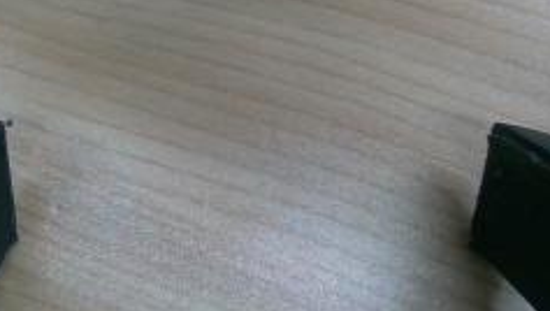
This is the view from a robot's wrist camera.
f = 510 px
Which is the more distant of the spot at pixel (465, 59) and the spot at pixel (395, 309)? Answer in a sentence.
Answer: Given the spot at pixel (465, 59) and the spot at pixel (395, 309), the farther one from the lens is the spot at pixel (465, 59).
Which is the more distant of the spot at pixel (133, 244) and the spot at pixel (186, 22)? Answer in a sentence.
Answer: Given the spot at pixel (133, 244) and the spot at pixel (186, 22), the farther one from the lens is the spot at pixel (186, 22).
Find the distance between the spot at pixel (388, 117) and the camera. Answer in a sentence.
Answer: The distance from the camera to the spot at pixel (388, 117) is 4.5 in.
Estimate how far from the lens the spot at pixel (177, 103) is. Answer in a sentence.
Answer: The z-distance from the camera to the spot at pixel (177, 103) is 4.3 in.
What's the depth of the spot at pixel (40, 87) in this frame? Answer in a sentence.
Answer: The camera is separated from the spot at pixel (40, 87) by 4.2 in.
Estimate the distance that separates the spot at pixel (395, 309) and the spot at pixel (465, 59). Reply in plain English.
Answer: Straight-line distance, the spot at pixel (395, 309) to the spot at pixel (465, 59): 2.4 in.
